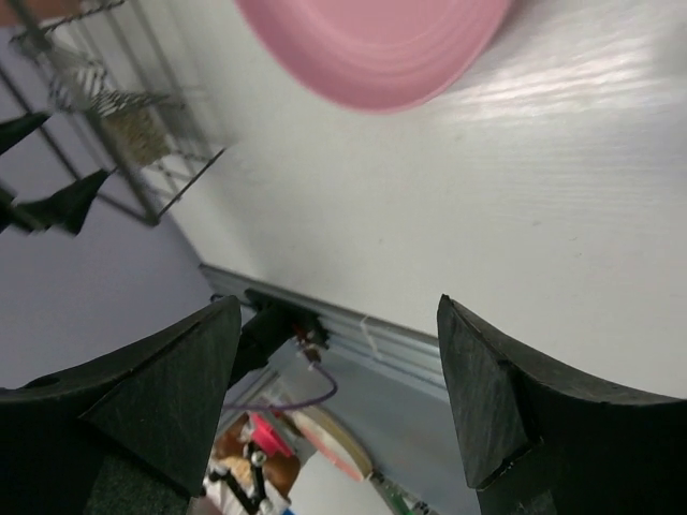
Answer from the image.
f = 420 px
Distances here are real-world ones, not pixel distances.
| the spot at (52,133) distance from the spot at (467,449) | 814 mm |
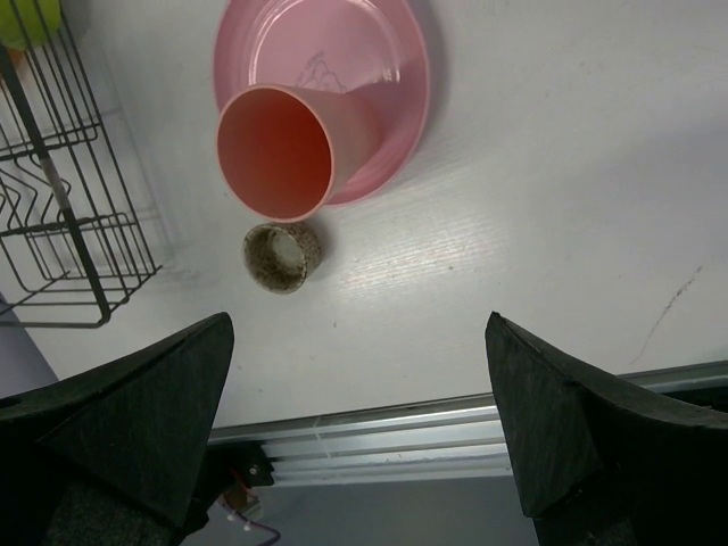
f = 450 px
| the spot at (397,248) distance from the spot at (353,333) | 114 mm |
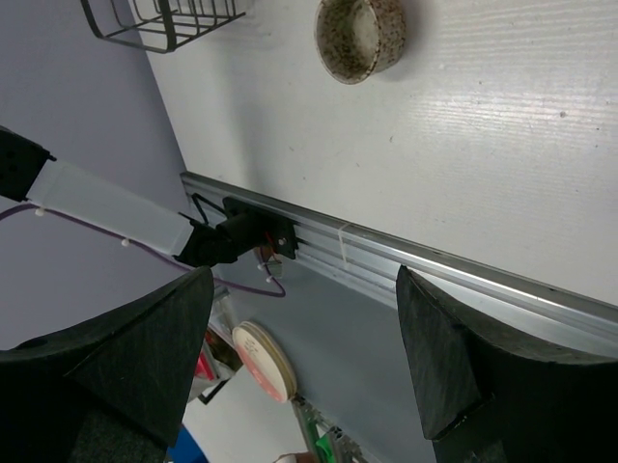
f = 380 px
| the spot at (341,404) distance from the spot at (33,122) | 751 mm |
